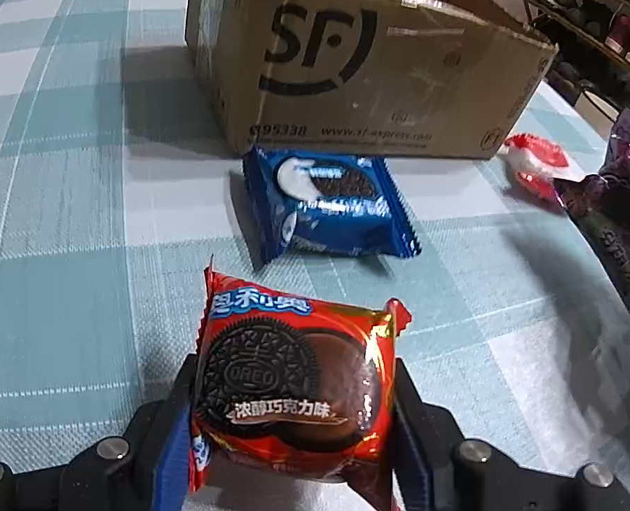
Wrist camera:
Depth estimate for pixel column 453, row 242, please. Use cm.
22.8cm
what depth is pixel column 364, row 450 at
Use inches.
3.6in
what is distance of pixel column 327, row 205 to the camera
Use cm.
18.3cm
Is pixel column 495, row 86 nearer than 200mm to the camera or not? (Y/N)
N
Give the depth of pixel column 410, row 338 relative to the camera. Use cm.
18.1cm
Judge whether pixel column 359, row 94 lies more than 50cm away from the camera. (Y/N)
N
